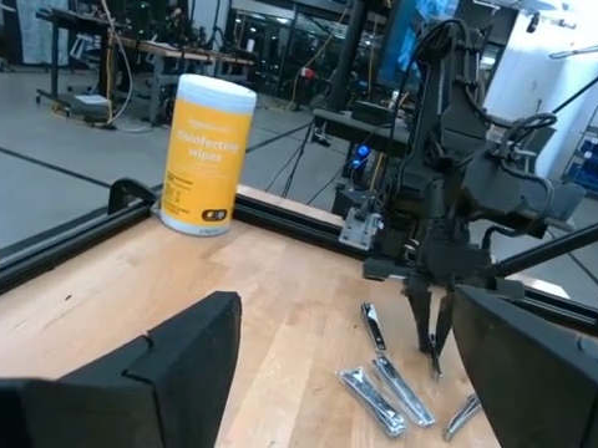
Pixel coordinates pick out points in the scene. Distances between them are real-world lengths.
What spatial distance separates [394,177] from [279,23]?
16.776ft

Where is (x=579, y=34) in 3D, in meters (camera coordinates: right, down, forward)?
(3.308, -2.235, 4.642)

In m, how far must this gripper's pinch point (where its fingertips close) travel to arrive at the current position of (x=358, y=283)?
0.485

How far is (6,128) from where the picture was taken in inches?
131.84

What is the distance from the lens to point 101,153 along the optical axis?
11.000 feet

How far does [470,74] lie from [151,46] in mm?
4359

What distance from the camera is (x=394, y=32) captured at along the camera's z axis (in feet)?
3.558

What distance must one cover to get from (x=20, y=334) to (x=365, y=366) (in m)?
0.321

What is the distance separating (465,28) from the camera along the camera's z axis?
1.734ft

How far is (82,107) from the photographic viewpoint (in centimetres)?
401.0

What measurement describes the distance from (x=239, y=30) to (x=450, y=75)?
5.220 meters

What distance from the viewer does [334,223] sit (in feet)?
2.463

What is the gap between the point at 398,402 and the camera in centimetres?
37.8

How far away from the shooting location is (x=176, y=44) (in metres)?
4.661

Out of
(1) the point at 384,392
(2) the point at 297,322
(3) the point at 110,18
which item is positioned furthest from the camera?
(3) the point at 110,18

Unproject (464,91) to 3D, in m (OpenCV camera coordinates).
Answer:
(0.210, -0.168, 0.507)

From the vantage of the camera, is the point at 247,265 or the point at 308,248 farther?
the point at 308,248

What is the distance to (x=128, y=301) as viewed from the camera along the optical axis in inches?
16.59

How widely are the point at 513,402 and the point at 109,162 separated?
353.2cm

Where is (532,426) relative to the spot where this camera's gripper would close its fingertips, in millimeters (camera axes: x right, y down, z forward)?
(30, 17, -37)

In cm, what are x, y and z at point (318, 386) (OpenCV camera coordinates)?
(1.8, 15.2, 37.5)

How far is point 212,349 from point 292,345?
0.353 m

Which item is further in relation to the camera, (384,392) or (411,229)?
(411,229)

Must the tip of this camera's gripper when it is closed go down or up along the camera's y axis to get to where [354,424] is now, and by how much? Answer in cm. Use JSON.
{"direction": "down", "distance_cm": 15.3}

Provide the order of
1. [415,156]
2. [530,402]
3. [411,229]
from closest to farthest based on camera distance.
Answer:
[530,402]
[415,156]
[411,229]

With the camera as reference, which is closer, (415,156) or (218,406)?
(218,406)

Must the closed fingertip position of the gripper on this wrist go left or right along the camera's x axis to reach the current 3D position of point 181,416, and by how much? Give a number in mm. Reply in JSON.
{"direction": "left", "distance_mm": 33}
